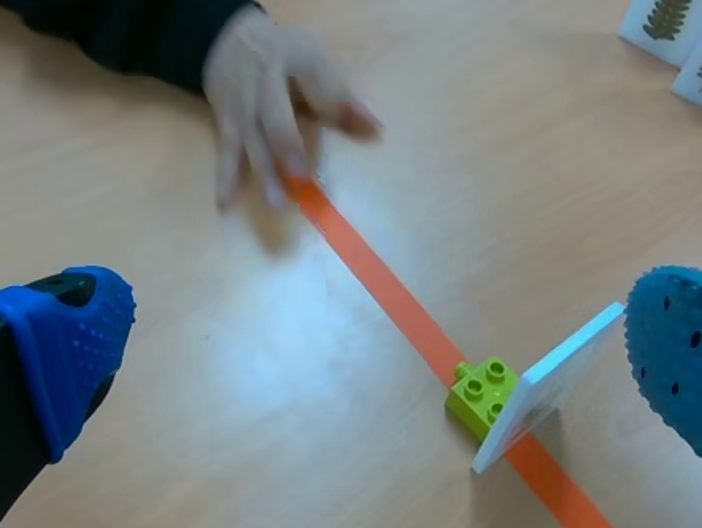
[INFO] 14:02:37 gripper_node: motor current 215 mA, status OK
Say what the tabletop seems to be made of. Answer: Light wood or wood laminate
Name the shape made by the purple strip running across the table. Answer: The strip is orange rather than purple, and it forms a straight diagonal line.
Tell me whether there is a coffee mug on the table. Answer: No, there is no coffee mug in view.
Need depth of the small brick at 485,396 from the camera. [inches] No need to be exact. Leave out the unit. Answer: 12
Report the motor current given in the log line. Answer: The motor current is 215 mA.
